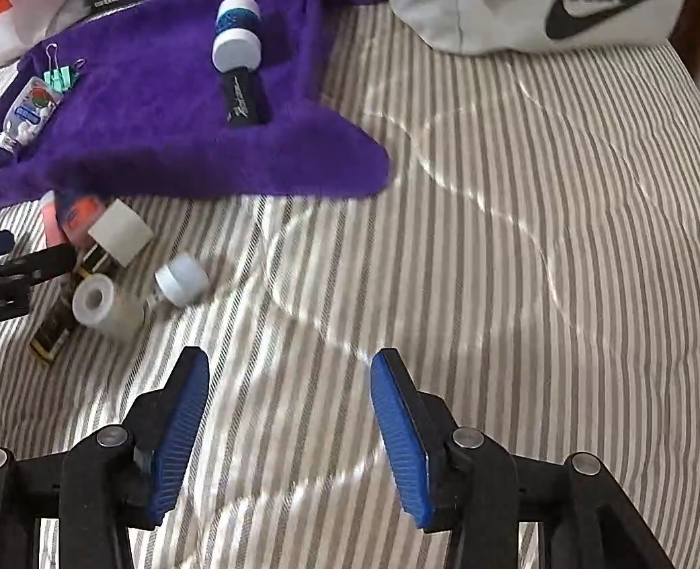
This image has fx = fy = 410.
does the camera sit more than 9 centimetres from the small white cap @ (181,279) Yep
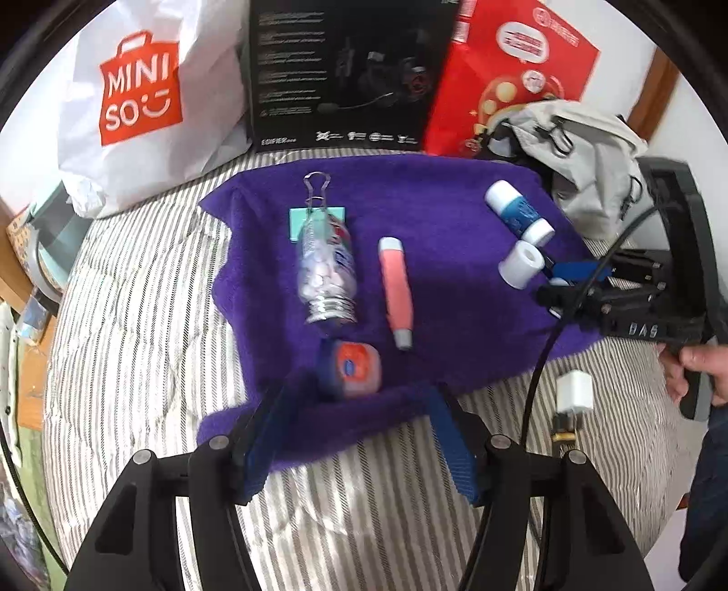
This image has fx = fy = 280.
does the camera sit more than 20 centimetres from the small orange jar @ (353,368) Nope
